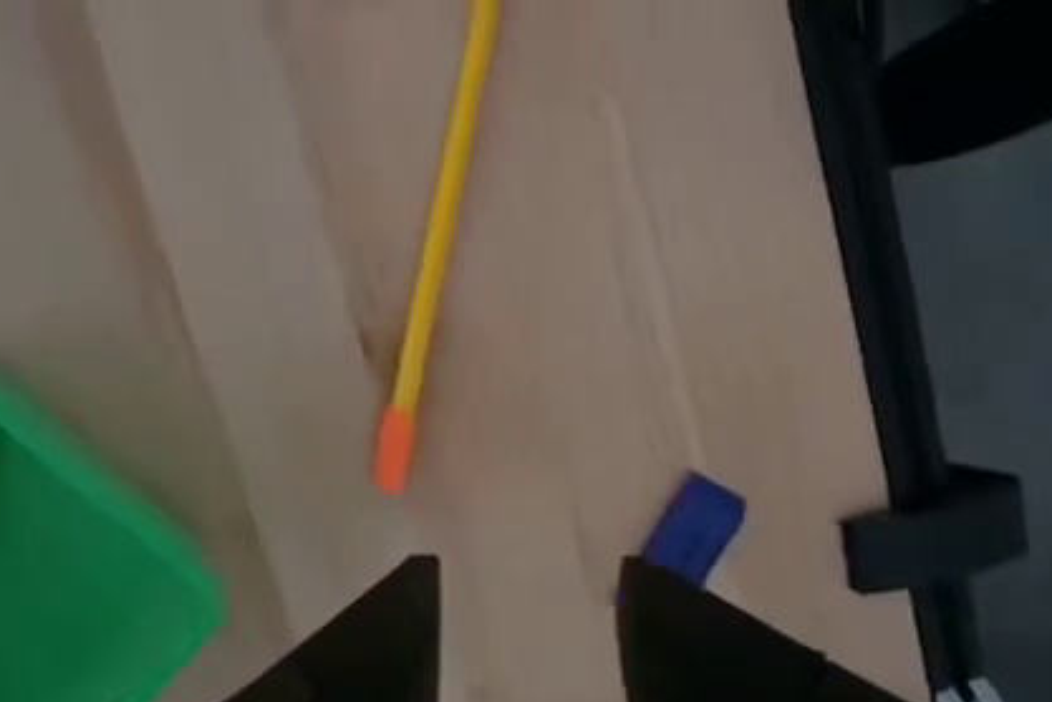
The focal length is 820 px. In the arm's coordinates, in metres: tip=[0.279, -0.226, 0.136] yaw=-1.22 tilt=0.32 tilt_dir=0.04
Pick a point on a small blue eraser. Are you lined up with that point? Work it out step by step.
Small blue eraser: at (702, 518)
Spot straight below the gripper: (458, 501)
Offset right in the image: about 0.076 m
Offset up in the image: about -0.007 m
Image right, in the arm's axes = (cos(yaw), sin(yaw)) = (cos(-1.22), sin(-1.22)) = (0.344, -0.939)
Image up, in the arm's axes = (-sin(yaw), cos(yaw)) = (0.939, 0.344)
Move = offset right * image right + offset up * image up = 0.076 * (0.344, -0.939) + (-0.007) * (0.939, 0.344) = (0.020, -0.074) m
Goal = tip + move = (0.279, -0.226) + (0.020, -0.074) = (0.299, -0.300) m
Length of the move = sqrt(0.020^2 + (-0.074)^2) = 0.077 m
Lined up (within 0.02 m)? 0.077 >= 0.02, so no
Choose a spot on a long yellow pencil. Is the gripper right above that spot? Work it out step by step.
Long yellow pencil: at (394, 450)
Spot straight below the gripper: (458, 501)
Offset right in the image: about -0.020 m
Offset up in the image: about 0.016 m
Image right, in the arm's axes = (cos(yaw), sin(yaw)) = (cos(-1.22), sin(-1.22)) = (0.344, -0.939)
Image up, in the arm's axes = (-sin(yaw), cos(yaw)) = (0.939, 0.344)
Move = offset right * image right + offset up * image up = -0.020 * (0.344, -0.939) + 0.016 * (0.939, 0.344) = (0.008, 0.024) m
Goal = tip + move = (0.279, -0.226) + (0.008, 0.024) = (0.287, -0.202) m
Length of the move = sqrt(0.008^2 + 0.024^2) = 0.025 m
Lined up (within 0.02 m)? 0.025 >= 0.02, so no
